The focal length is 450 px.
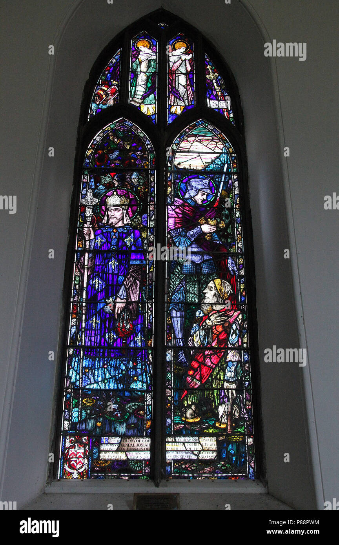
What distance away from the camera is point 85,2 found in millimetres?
3389

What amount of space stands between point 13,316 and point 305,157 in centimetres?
197

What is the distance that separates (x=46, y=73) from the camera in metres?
3.05

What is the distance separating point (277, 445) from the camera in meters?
2.60

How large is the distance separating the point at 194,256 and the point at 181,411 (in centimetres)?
107

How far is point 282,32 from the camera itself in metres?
3.23

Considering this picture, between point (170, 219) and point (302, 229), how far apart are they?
1043 millimetres

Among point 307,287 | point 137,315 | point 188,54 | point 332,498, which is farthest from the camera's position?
point 188,54

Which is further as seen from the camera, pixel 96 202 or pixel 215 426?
pixel 96 202

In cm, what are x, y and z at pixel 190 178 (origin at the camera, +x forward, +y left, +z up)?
(347, -16, 72)

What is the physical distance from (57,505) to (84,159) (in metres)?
2.41

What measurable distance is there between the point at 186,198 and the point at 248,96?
0.98m

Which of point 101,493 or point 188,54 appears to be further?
point 188,54

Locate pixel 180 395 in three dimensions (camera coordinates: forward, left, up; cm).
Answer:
(285, -7, -77)

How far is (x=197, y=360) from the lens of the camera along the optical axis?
9.66 ft

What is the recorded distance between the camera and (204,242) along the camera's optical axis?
327 centimetres

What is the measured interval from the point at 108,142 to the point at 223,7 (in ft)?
4.54

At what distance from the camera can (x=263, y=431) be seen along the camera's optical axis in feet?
9.11

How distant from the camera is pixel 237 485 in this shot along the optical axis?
2.64 metres

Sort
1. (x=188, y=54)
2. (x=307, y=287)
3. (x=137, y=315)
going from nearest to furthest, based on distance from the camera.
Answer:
(x=307, y=287) < (x=137, y=315) < (x=188, y=54)

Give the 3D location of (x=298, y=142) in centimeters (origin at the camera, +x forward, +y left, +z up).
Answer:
(286, -82, 82)

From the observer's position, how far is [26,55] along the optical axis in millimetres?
3104

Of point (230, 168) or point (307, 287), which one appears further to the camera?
point (230, 168)
